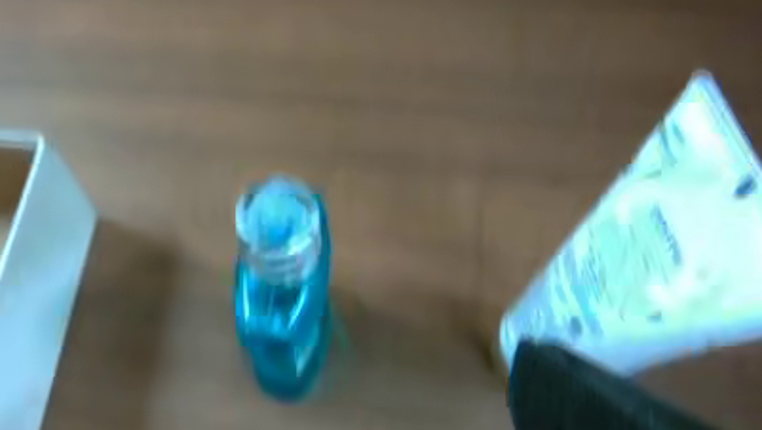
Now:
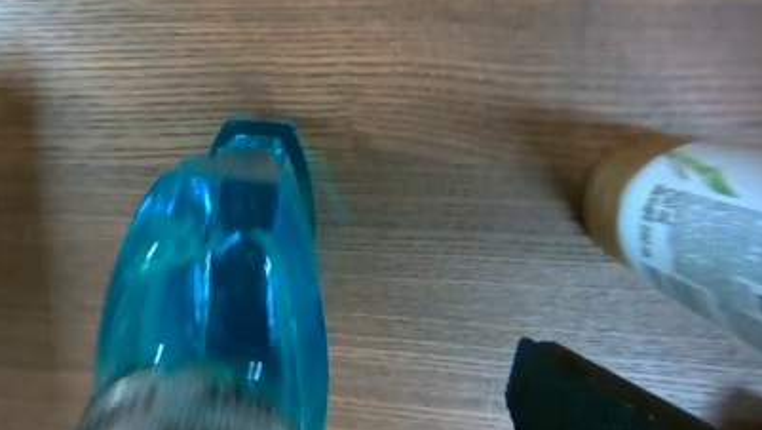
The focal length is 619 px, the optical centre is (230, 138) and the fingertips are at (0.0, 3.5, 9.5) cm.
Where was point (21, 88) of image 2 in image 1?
[168, 253]
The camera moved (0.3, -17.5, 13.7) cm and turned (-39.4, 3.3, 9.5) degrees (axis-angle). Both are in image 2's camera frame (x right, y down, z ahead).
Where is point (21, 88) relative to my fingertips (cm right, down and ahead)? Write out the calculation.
Match in image 1: (168, 253)
Lens distortion: small
Corrected for the turn = (168, 253) rotated by (39.4, -3.3, -9.5) degrees = (104, -188)
Disparity in y = -188 - 88 = -276 px
Pixels from centre = -188 - 138 = -326 px
Depth = (focal length * move down - pixels from centre * move ahead) / disparity = (619 * (-17.5) - (-326) * 13.7) / (-276) = (-10832.5 - (-4466.2)) / (-276) = -6366.3 / (-276) = 23.1 cm
Right of the camera = (x - centre x) * depth / focal length = (21 - 230) * 23.1 / 619 = -7.8 cm
Down from the camera = (y - centre y) * depth / focal length = (88 - 138) * 23.1 / 619 = -1.9 cm
Offset = (right, down, depth) - fingertips = (-7.8, -1.9, 23.1) - (0.0, 3.5, 9.5) = (-7.8, -5.4, 13.6) cm
If I closed now, would that point be between the fingertips? no
